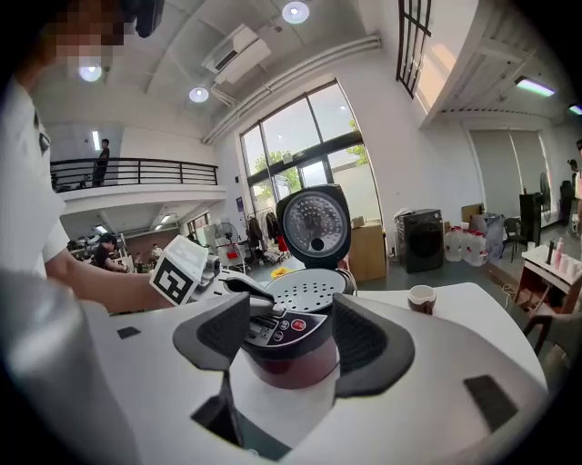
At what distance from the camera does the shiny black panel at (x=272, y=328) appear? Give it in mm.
Around 198 mm.

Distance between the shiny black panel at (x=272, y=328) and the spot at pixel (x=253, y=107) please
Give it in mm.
About 5094 mm, straight-line.

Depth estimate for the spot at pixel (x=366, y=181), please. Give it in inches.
Somewhere near 110.0 in.

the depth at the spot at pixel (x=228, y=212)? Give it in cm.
Looks like 467.3 cm.

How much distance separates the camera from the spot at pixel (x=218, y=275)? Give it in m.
That's 0.229 m.

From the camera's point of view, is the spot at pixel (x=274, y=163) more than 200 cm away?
yes

